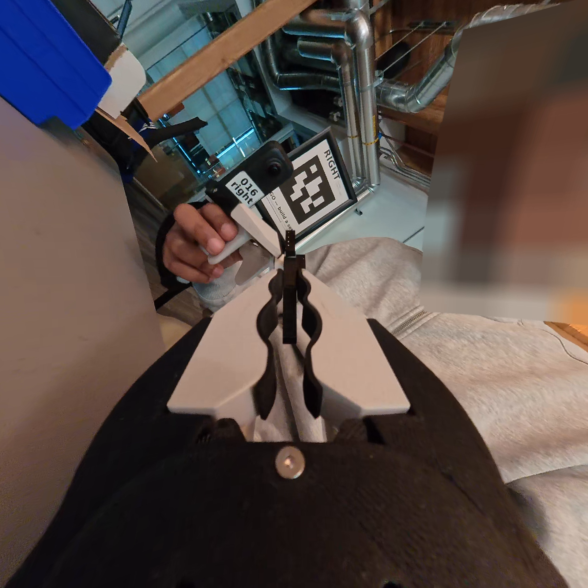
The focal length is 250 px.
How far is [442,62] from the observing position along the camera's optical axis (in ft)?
5.84

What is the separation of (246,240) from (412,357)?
0.547ft

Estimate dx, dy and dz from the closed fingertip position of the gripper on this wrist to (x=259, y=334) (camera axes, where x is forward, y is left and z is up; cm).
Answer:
(-6.5, 1.2, -2.9)

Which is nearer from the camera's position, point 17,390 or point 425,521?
point 425,521

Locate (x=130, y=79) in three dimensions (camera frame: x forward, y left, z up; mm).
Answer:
(332, 220, 288)

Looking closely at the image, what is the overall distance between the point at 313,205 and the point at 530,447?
74.3 centimetres

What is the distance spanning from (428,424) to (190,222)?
0.715 feet

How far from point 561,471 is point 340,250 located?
0.36m

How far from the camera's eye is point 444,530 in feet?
0.14

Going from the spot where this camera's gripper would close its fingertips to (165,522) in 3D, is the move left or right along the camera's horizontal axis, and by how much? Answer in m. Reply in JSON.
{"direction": "left", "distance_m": 0.022}

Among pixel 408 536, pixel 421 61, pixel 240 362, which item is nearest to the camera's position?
pixel 408 536

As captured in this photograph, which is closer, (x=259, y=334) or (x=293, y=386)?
(x=259, y=334)

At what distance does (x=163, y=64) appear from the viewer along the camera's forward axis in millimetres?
4538

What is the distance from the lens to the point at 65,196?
0.776 feet

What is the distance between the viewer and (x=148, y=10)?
4.39m

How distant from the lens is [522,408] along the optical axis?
24.7 cm

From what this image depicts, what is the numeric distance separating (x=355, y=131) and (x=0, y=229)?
10.727 feet

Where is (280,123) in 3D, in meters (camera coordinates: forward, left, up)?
(4.604, 0.260, 3.186)

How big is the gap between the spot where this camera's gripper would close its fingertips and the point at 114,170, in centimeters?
46.7

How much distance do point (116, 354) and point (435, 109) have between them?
3.29 metres

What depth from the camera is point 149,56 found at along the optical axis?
14.909ft

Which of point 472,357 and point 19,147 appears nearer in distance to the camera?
point 19,147

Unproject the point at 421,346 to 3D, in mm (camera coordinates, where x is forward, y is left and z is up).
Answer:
(309, -160, -66)

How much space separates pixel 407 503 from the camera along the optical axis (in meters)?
0.04

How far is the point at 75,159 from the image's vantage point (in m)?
0.32

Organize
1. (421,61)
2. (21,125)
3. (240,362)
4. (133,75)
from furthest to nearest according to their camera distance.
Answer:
(421,61) → (133,75) → (21,125) → (240,362)

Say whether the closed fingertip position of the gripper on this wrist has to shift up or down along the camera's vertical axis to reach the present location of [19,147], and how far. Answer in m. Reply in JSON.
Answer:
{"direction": "up", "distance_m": 0.118}
